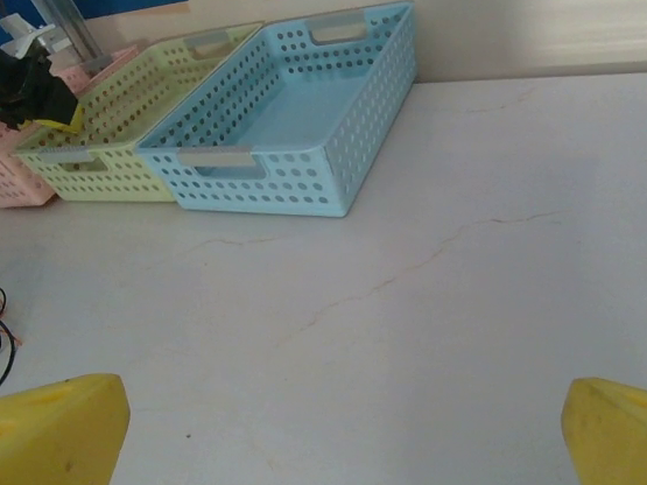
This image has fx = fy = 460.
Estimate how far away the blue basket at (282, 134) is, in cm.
50.1
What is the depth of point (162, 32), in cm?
71.9
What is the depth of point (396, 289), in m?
0.33
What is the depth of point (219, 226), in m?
0.44
